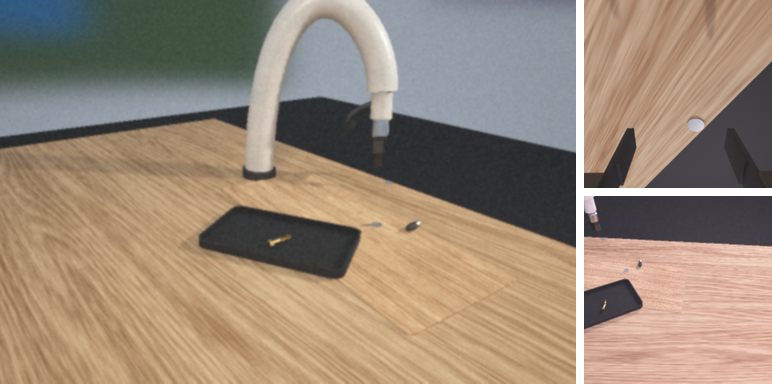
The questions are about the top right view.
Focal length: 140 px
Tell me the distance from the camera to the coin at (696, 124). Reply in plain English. It's about 163 mm away.
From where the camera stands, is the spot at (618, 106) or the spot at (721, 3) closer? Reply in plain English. That would be the spot at (721, 3).
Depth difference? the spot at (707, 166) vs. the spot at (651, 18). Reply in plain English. I'd say 1337 mm.
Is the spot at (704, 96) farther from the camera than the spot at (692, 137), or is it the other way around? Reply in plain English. My answer is the spot at (692, 137).
